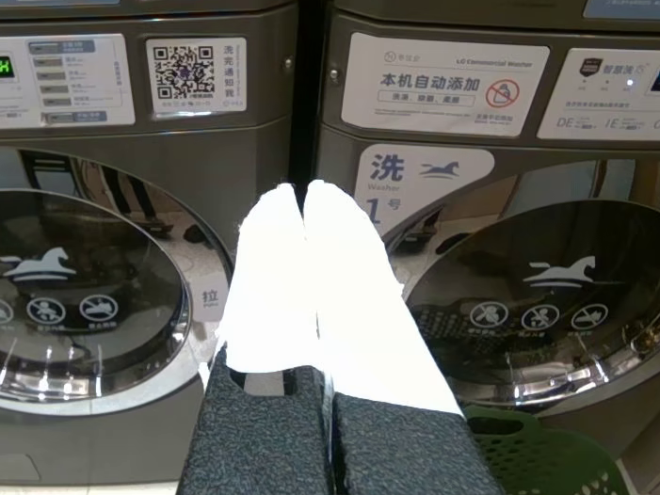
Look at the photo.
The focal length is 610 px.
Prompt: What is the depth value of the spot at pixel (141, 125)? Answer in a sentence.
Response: The camera is 63.9 cm from the spot at pixel (141, 125).

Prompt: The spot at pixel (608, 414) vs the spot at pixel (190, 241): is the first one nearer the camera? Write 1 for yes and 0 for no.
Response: 0

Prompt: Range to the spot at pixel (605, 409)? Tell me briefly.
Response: Close to 109.7 cm.

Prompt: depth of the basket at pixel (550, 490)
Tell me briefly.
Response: Estimated at 117.6 cm.

